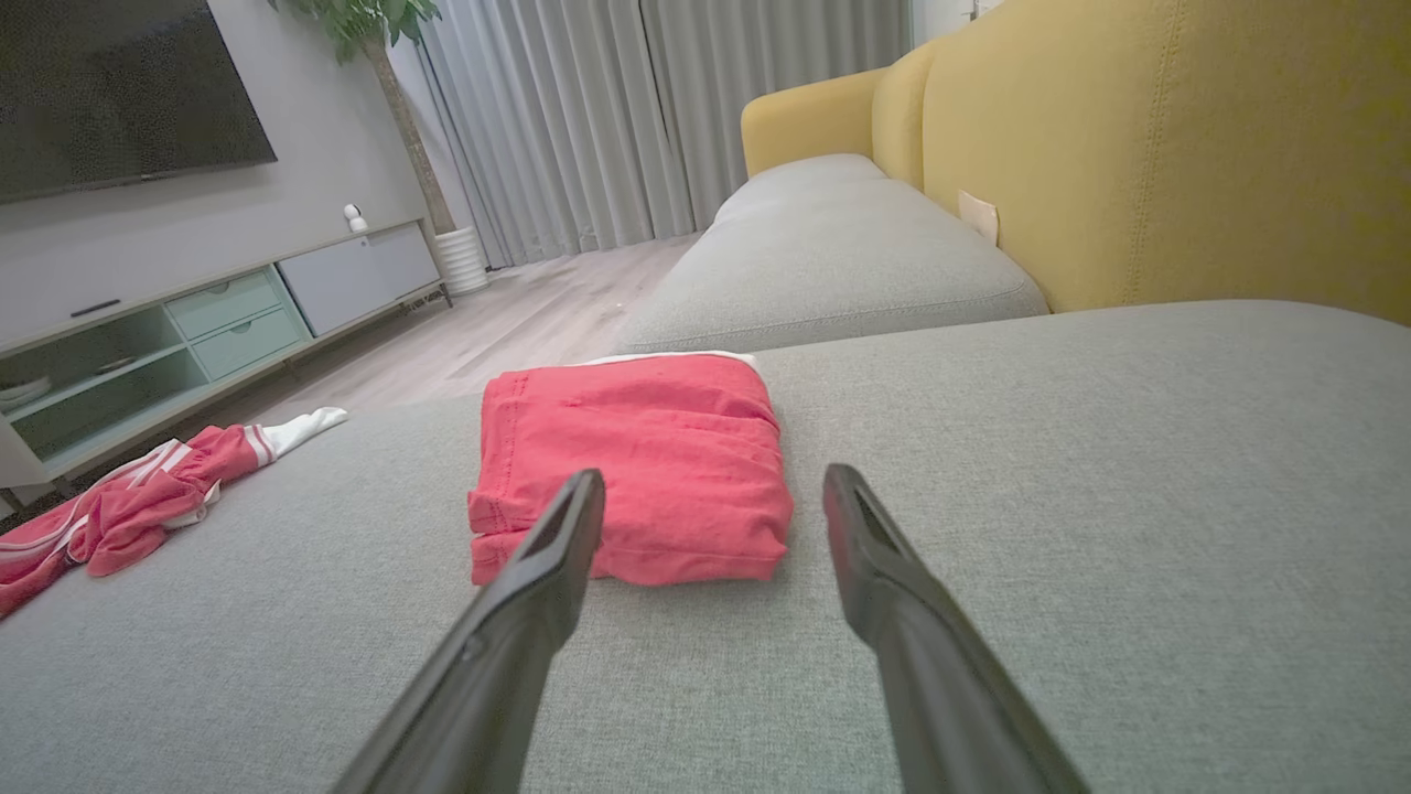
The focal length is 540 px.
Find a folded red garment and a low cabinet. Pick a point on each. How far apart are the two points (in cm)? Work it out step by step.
Folded red garment: pixel (629, 473), depth ≈ 24.1 cm
Low cabinet: pixel (165, 320), depth ≈ 173.1 cm
Gap in the image plane ≈ 181.4 cm
Depth gap = 173.1 - 24.1 = 149.0 cm
Distance = √(gap in the image plane² + depth gap²) = √(181.4² + 149.0²) = 234.7 cm
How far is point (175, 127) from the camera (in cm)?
201.9
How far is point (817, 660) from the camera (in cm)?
19.9
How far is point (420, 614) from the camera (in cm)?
26.1
